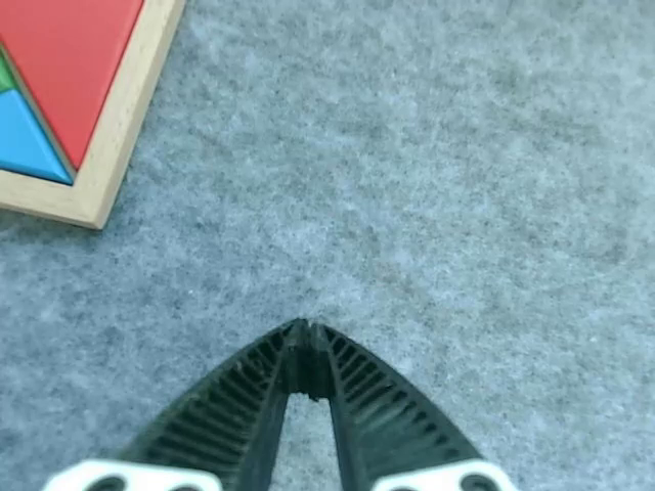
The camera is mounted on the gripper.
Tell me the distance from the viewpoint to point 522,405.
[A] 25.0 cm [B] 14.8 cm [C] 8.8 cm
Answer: B
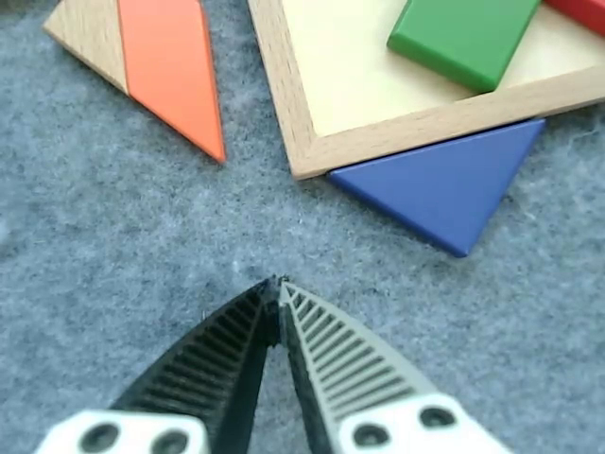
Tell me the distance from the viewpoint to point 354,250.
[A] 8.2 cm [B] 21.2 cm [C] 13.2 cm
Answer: C
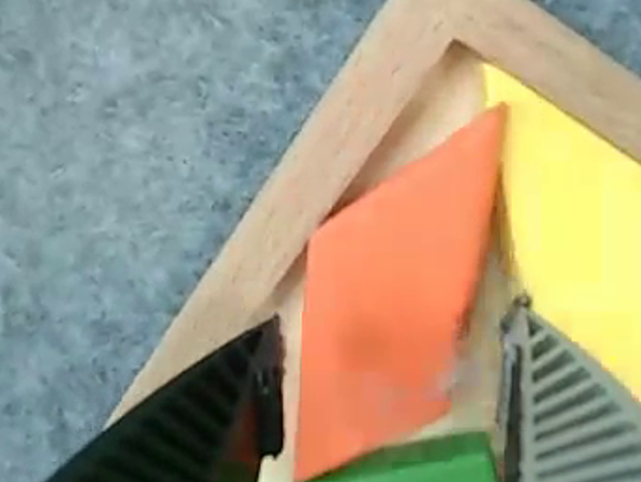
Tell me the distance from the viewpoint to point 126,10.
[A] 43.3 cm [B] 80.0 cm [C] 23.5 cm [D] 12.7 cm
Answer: D
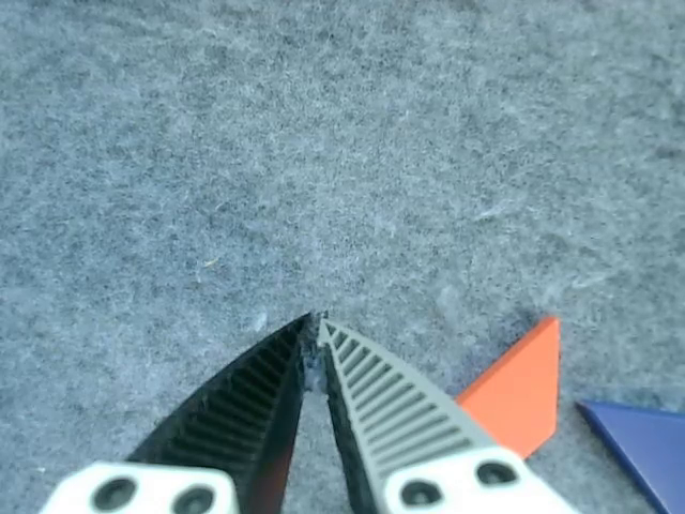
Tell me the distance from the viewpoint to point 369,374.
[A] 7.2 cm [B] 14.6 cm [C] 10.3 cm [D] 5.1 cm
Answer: C
